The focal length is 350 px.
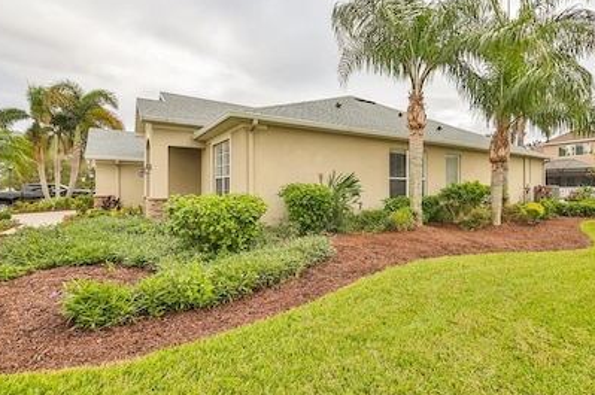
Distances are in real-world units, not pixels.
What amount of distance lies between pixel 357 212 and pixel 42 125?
82.7ft

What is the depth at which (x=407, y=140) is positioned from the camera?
430 inches

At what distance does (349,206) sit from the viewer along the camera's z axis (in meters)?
9.61

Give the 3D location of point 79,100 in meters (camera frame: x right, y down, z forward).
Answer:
(-13.60, -6.36, 25.79)

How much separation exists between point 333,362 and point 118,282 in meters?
3.66

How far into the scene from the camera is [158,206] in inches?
494

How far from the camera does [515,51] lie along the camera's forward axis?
7.83m

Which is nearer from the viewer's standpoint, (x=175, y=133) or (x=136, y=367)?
(x=136, y=367)

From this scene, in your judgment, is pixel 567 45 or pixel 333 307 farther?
pixel 567 45

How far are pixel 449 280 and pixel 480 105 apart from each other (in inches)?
291

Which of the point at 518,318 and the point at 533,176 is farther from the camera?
the point at 533,176

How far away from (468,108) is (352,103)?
181 inches

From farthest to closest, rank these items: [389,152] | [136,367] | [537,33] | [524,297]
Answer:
[389,152] → [537,33] → [524,297] → [136,367]

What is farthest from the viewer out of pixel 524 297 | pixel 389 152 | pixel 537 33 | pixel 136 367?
pixel 389 152

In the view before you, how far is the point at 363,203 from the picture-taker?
1072 cm

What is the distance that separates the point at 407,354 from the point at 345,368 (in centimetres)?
59

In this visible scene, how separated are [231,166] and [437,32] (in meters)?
6.46

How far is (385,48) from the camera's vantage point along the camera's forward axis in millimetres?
8706

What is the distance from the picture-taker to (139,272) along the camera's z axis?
19.9ft

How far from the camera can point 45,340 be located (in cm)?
393

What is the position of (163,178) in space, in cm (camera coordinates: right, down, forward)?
(-403, -64, 1212)

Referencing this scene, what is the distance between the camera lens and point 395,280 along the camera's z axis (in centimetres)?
487

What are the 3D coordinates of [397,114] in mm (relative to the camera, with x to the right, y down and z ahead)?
(4293, -3501, 14043)
